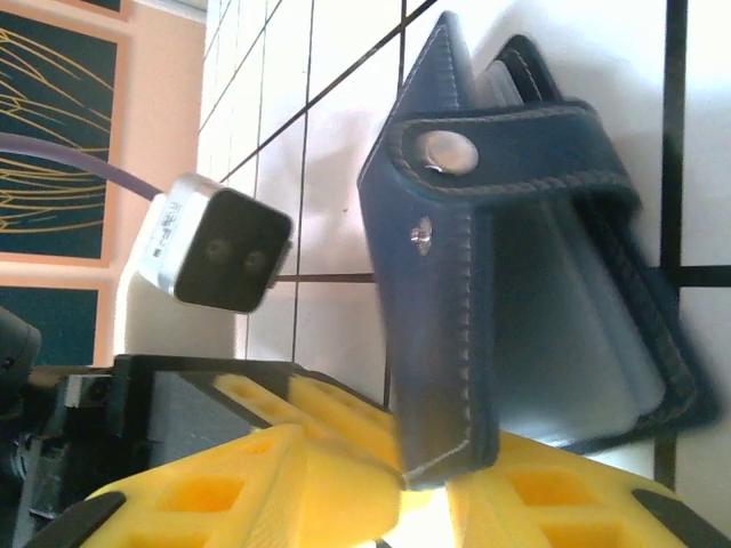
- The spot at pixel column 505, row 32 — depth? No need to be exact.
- Its depth is about 13 cm.
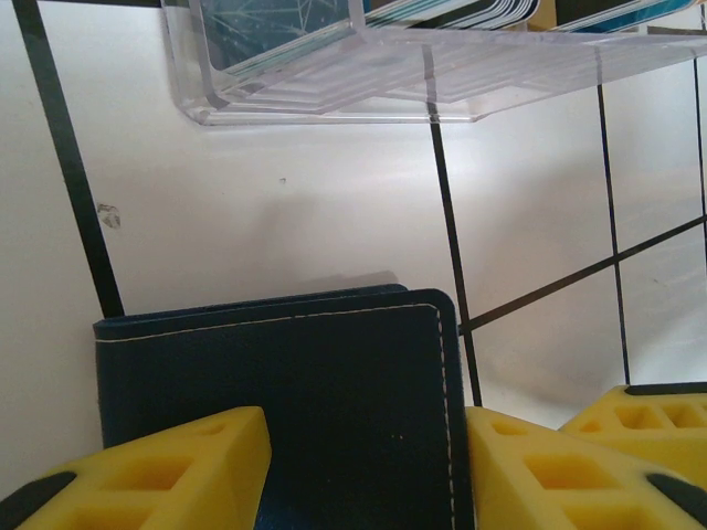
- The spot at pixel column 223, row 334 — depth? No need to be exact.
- Its depth is about 9 cm.
